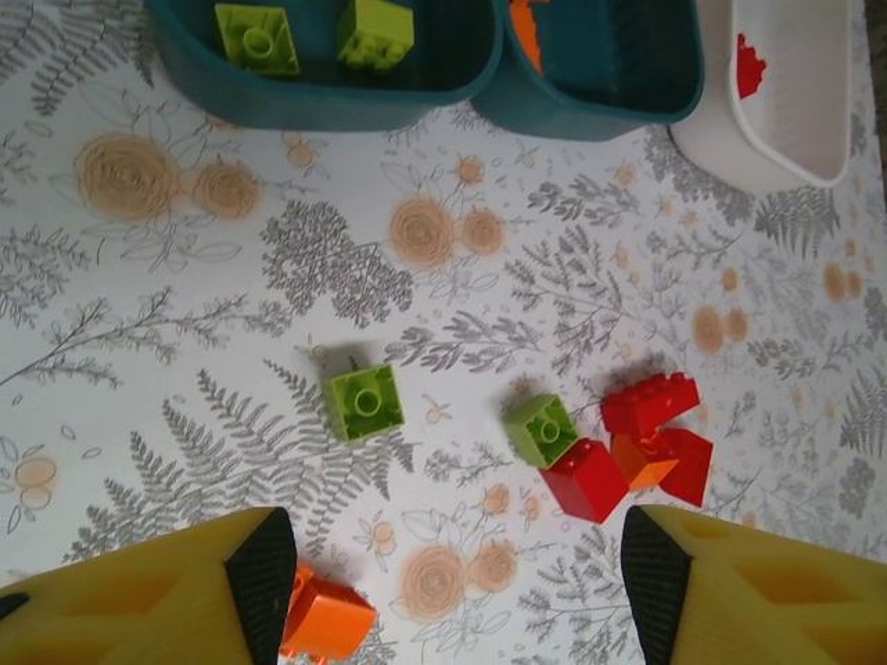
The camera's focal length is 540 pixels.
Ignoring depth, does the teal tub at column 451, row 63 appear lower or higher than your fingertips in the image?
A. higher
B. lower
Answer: A. higher
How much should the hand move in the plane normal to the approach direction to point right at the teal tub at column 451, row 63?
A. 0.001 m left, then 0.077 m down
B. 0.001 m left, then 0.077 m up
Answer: B. 0.001 m left, then 0.077 m up
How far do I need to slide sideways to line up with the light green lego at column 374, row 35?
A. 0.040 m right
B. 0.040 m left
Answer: B. 0.040 m left
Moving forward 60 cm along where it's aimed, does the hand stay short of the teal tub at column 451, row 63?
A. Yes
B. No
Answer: B. No
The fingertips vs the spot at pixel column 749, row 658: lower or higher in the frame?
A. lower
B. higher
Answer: B. higher
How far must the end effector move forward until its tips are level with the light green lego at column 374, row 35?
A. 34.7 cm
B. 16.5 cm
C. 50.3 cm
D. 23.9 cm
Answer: D. 23.9 cm
